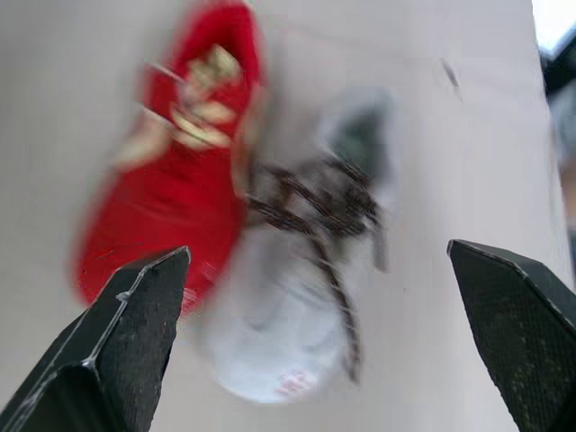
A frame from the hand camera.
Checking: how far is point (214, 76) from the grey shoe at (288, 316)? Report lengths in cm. About 13.8 cm
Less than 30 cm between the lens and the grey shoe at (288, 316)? Yes
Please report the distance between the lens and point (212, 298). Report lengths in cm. About 16.9 cm
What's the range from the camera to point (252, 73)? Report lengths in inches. About 8.1 in
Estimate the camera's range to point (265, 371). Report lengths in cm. About 15.9 cm
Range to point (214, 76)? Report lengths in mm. About 200 mm
